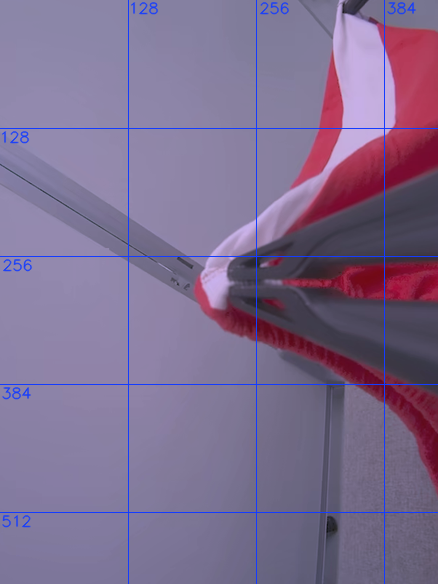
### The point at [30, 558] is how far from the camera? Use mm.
385

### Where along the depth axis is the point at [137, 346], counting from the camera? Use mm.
550

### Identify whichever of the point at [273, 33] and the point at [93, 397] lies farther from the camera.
point at [273, 33]

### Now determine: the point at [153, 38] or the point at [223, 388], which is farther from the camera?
point at [153, 38]

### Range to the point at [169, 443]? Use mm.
527

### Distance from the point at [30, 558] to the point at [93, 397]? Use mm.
189

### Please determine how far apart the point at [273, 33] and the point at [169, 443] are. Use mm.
1244

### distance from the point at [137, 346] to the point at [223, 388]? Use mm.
171

